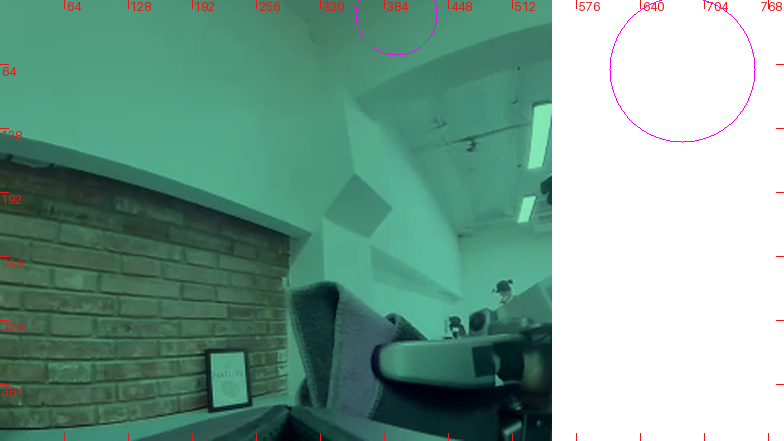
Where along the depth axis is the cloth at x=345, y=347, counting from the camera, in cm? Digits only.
13.5
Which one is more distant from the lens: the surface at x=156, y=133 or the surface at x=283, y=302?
surface at x=283, y=302
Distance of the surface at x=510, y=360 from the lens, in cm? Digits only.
9.3
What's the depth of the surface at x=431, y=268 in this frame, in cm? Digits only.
235.9
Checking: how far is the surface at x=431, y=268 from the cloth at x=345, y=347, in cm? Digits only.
278.6
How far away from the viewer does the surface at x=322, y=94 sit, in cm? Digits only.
124.5
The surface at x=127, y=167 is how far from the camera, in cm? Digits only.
60.5
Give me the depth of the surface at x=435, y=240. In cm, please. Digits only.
279.6
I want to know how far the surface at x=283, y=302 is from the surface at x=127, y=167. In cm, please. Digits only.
75.5
